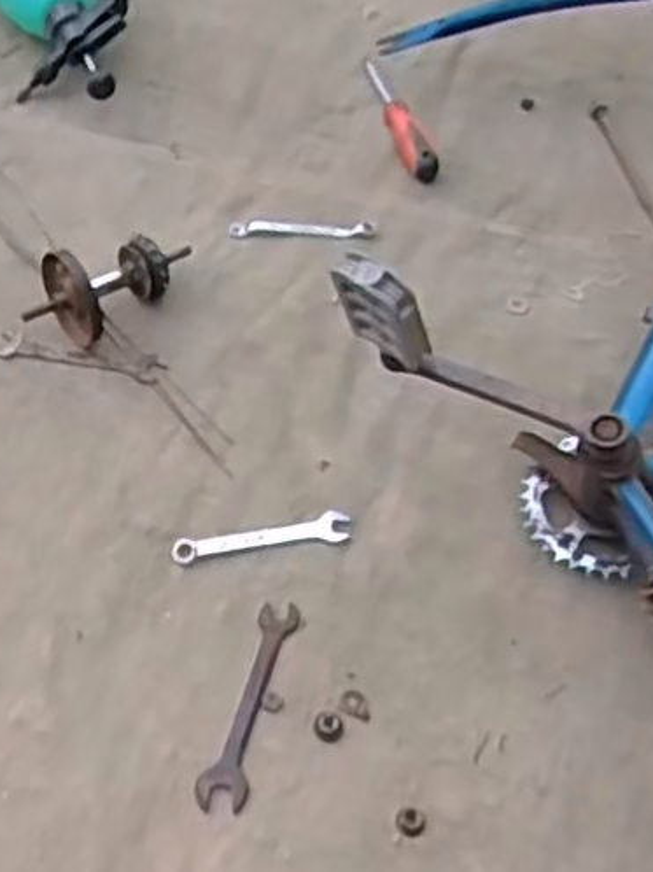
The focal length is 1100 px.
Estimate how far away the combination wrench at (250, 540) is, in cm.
90.3
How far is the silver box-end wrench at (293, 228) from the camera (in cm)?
109.5
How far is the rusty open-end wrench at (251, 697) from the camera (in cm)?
83.4
